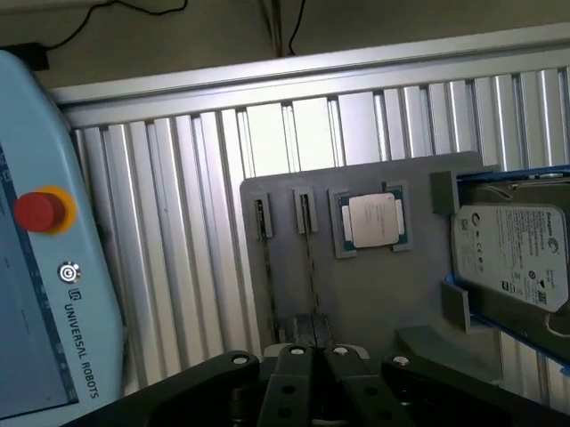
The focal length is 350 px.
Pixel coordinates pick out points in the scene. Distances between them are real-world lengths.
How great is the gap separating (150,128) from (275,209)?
0.433 ft

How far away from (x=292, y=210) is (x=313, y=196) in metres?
0.031

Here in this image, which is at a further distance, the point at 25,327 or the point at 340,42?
the point at 340,42

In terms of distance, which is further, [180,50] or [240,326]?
[180,50]

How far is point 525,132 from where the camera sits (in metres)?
0.304

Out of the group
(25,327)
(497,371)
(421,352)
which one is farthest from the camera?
(497,371)

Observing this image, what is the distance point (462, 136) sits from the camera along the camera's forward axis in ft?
0.993

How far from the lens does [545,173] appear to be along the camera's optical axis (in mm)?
186

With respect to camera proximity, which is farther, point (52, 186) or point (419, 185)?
point (419, 185)

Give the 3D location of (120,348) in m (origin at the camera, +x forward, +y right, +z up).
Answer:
(0.280, -0.132, -0.105)

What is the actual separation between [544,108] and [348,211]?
19.9cm

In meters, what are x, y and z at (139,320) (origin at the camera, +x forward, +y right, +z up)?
(0.309, -0.129, -0.092)

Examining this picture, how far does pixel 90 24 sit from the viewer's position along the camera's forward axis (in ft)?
3.726

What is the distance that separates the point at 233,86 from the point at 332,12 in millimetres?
988

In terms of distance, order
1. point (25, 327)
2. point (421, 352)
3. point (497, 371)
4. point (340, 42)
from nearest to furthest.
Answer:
point (421, 352) < point (25, 327) < point (497, 371) < point (340, 42)

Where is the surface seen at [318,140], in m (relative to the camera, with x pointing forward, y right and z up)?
(0.302, 0.029, 0.067)

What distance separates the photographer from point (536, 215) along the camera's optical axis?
0.636 feet

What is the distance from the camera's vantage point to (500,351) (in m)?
0.309

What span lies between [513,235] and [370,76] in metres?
0.172

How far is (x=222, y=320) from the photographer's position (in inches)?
12.27

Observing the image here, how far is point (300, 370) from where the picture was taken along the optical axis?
0.313 ft

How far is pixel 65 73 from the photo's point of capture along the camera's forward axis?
1.137 m

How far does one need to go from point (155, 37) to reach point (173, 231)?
107.5 cm
